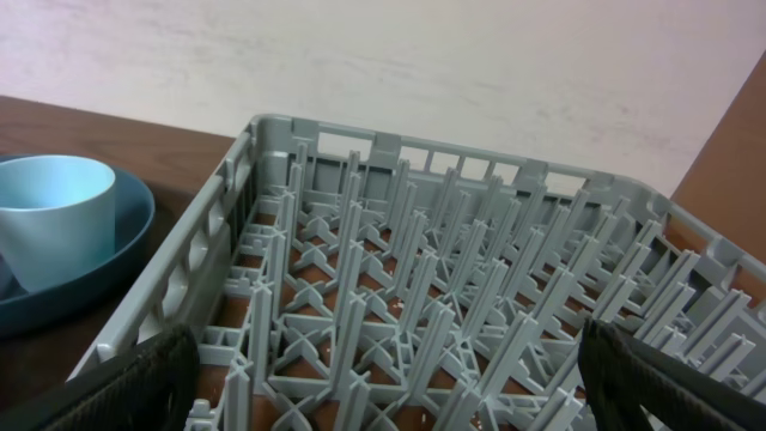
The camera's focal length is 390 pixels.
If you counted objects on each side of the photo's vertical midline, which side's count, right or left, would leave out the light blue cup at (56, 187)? right
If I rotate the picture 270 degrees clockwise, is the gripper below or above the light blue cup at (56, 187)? above
